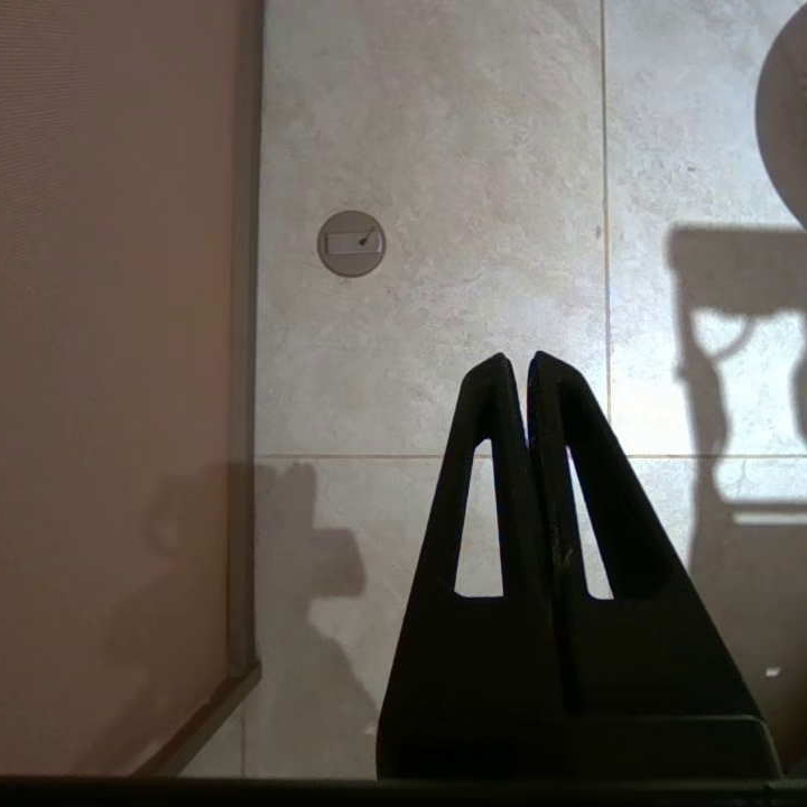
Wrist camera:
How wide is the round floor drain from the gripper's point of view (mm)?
Width-wise, the round floor drain comes in at 58 mm.
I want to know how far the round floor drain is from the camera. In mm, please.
The range from the camera to the round floor drain is 630 mm.
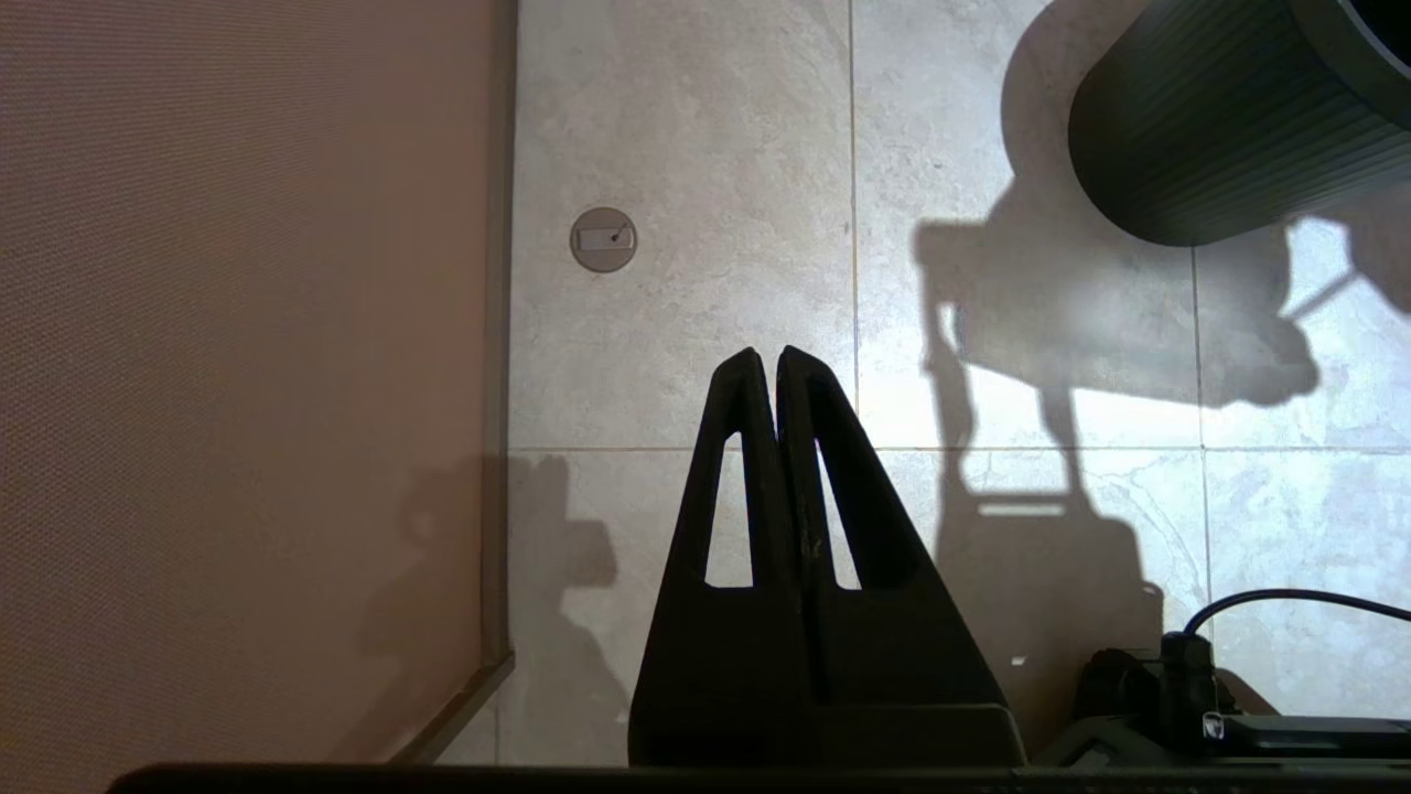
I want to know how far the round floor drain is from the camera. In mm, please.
The range from the camera to the round floor drain is 630 mm.
